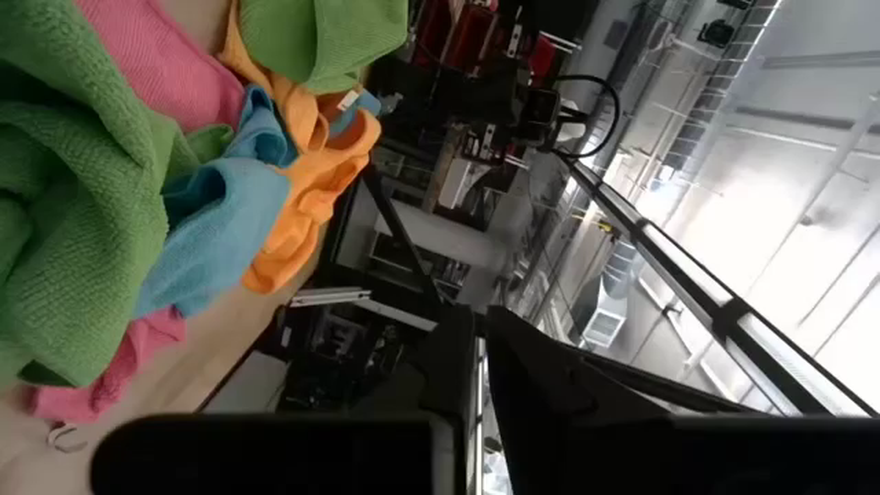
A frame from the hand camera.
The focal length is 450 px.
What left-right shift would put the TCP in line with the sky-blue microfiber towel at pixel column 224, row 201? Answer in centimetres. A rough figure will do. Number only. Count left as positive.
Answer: +12
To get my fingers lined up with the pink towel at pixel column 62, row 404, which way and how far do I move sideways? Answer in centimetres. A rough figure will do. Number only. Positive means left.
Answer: +22
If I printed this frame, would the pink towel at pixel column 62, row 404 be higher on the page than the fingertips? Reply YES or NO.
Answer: NO.
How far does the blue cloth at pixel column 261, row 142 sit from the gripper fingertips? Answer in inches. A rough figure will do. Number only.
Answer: 11
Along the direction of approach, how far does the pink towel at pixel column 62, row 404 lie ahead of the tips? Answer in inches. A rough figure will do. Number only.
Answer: 4
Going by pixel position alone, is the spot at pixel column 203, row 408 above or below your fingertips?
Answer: Below.
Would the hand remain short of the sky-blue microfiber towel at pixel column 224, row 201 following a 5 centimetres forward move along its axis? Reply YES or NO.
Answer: YES.
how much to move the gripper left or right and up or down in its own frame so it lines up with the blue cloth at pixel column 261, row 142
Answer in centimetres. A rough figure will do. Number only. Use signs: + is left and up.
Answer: [+14, +2]
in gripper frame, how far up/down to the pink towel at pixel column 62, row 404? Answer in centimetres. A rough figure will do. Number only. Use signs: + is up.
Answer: -11
